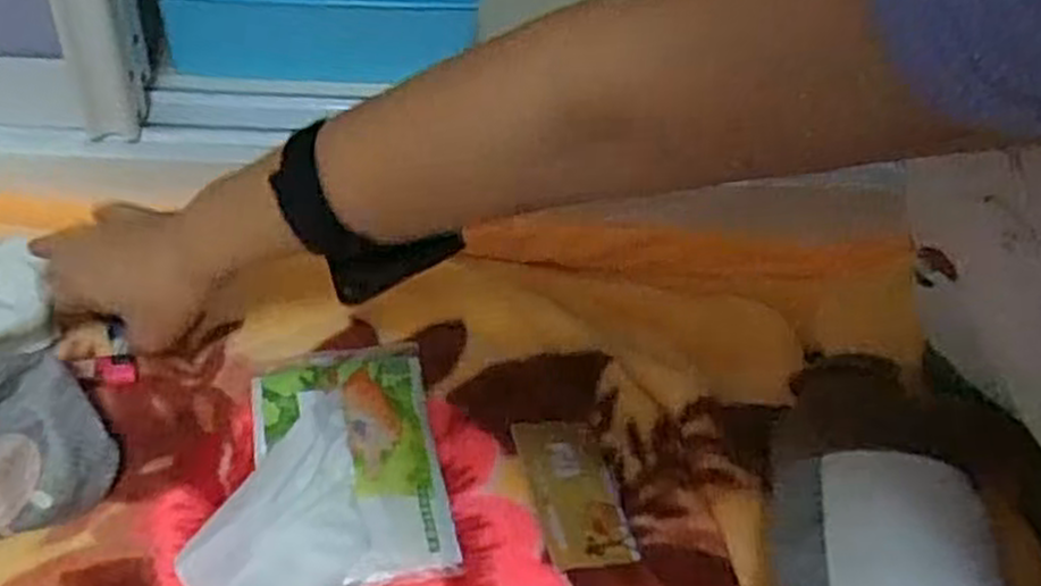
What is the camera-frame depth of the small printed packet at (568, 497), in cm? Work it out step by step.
Opposite edges: (551, 423), (599, 568)
Real size across the line of sight ≈ 8.8 cm
Apparent size = √((599 - 551)² + (568 - 423)²) = 153 px
Focal length ≈ 890 px
Distance = focal length · real size / apparent size = 890 · 8.8 / 153 = 51.2 cm
